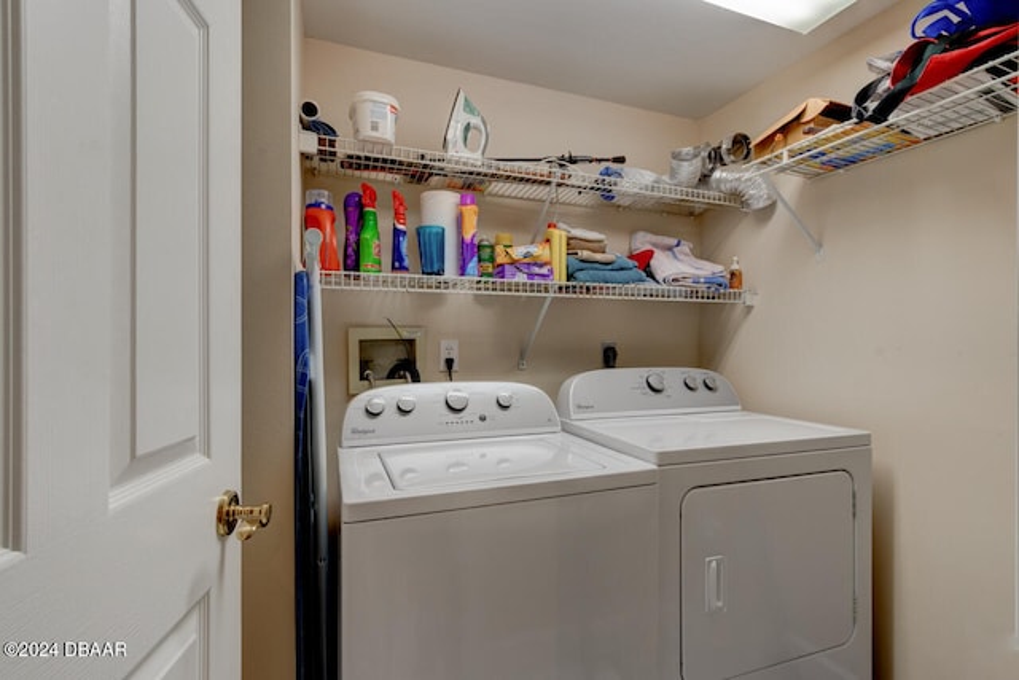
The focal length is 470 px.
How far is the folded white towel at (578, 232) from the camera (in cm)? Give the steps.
Opposite edges: (555, 225), (606, 238)
Real size ≈ 20.7 cm
Size in pixels = √((606 - 555)² + (238 - 225)²) = 53 px
Distance = focal length · real size / size in pixels = 470 · 20.7 / 53 = 183.6 cm
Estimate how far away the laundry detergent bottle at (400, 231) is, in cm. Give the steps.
Opposite edges: (400, 192), (400, 273)
Real size ≈ 27.9 cm
Size in pixels = 273 - 192 = 81 px
Distance = focal length · real size / size in pixels = 470 · 27.9 / 81 = 161.9 cm
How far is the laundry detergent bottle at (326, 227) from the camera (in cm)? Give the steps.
Opposite edges: (316, 189), (325, 271)
Real size ≈ 26.4 cm
Size in pixels = √((325 - 316)² + (271 - 189)²) = 82 px
Distance = focal length · real size / size in pixels = 470 · 26.4 / 82 = 151.3 cm
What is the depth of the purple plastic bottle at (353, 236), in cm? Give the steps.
Opposite edges: (353, 190), (352, 271)
Real size ≈ 27.2 cm
Size in pixels = √((353 - 352)² + (271 - 190)²) = 81 px
Distance = focal length · real size / size in pixels = 470 · 27.2 / 81 = 157.8 cm
